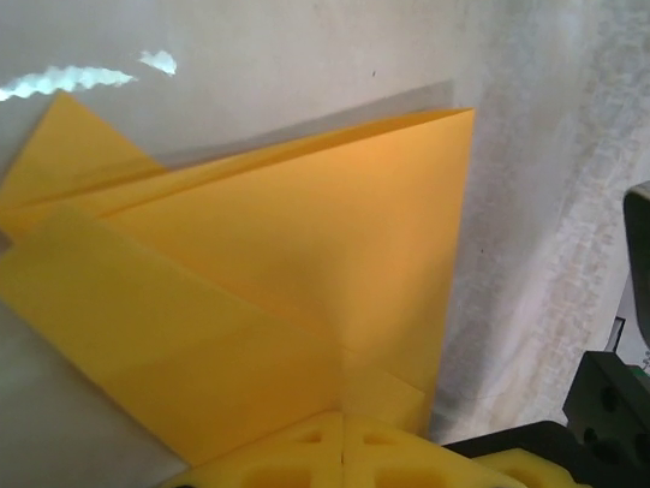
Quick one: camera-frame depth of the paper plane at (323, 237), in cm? ~7.3 centimeters
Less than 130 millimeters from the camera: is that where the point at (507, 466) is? yes
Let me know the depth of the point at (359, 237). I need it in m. ~0.078 meters
